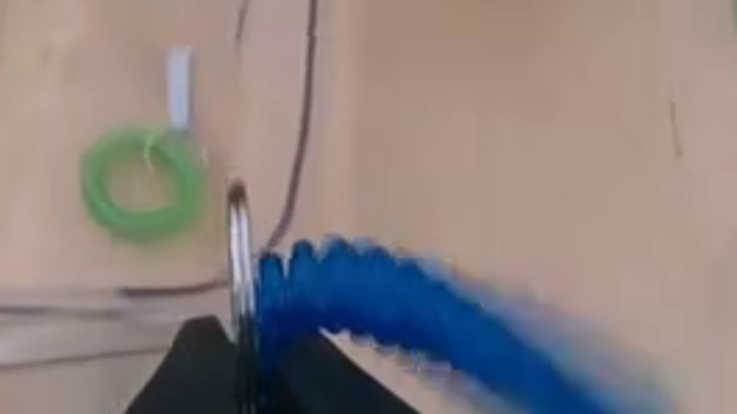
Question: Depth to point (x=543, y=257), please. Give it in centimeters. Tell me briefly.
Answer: Depth: 34.2 cm.

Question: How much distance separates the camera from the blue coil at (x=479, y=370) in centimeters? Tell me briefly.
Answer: Around 10.5 cm.

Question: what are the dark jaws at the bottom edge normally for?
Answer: gripping and holding things

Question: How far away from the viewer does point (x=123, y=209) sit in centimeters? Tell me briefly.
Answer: It's roughly 35.9 cm from the lens.

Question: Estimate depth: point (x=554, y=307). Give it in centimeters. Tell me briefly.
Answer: About 33.6 cm.

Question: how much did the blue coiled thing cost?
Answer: Can't tell its price from the photo.

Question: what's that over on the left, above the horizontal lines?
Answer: It's a green ring with a pale tag-like strip attached.

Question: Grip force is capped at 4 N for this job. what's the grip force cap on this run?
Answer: 4 N

